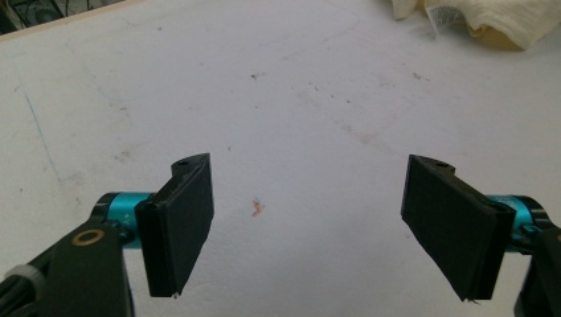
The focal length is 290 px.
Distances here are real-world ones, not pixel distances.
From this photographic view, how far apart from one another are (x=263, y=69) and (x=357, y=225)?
0.566 feet

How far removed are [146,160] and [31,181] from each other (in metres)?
0.076

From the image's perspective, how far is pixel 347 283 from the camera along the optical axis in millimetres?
146

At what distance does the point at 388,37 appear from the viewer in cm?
30.4

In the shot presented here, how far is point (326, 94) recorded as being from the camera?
24.4 centimetres

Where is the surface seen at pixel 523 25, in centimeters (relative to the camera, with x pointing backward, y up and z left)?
(-27.3, 12.7, -23.2)

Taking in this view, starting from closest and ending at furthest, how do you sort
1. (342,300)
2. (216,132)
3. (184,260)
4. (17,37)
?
1. (184,260)
2. (342,300)
3. (216,132)
4. (17,37)

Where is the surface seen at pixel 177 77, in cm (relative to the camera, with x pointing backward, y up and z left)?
(-26.8, 7.6, 9.6)

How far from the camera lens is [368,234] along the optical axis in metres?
0.162

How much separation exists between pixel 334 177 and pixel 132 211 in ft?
0.441

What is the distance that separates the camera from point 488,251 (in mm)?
67

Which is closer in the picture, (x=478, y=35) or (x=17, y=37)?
(x=478, y=35)

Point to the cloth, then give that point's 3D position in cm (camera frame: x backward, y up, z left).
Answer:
(488,20), at (-27.0, 13.1, -19.7)

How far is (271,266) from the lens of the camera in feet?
0.499

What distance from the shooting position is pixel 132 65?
0.284 m

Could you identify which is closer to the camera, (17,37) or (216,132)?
(216,132)

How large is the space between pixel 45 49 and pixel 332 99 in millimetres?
315

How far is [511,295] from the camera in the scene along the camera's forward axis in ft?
0.458
